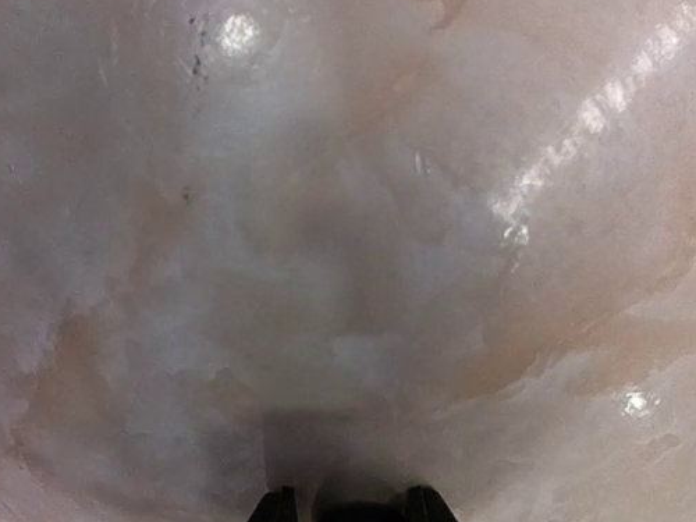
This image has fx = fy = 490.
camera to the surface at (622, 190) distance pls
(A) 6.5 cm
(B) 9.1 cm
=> A
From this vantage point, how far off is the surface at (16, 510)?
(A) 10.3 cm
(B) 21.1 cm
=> A
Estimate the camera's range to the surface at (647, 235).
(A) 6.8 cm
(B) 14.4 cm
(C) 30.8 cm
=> A
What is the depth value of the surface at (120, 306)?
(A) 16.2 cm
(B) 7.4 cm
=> B
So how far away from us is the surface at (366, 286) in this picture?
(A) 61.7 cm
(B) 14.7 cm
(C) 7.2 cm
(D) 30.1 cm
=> C
